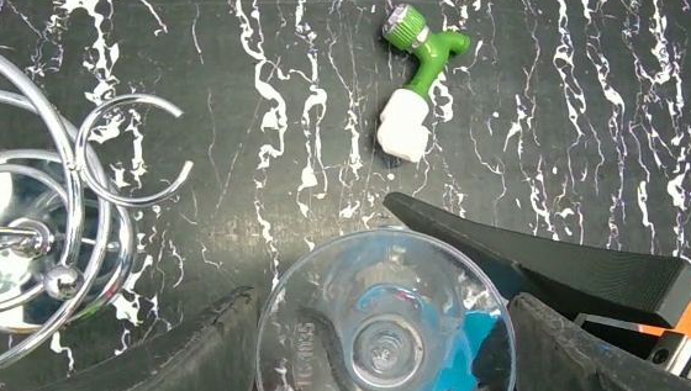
### In the actual world, the spot at pixel column 470, row 343 is how far from the spot at pixel column 363, row 193? No need to be exact. Write numbers in words.
three hundred seventy-three millimetres

### How far away does the spot at pixel column 470, row 343 sit from the point where this was shot? No need to be exact. Write numbers in words.
one hundred forty-three millimetres

### Say the depth of the spot at pixel column 426, row 342. No need to be exact. Write numbers in words.
one hundred forty-three millimetres

### what is the distance from camera to the spot at pixel column 117, row 62 minus the distance to the spot at pixel column 652, row 300
No need to be exact. Write numbers in words.
three hundred twenty millimetres

### Does the gap between the lens and the spot at pixel column 571, row 248 exceed 80 millimetres?
yes

### What depth does the camera see the spot at pixel column 363, row 193 at? No need to be exact. Write numbers in words.
five hundred thirteen millimetres

### Quick one: depth of the spot at pixel column 161, row 222? No need to be exact. Write numbers in words.
four hundred sixty-seven millimetres

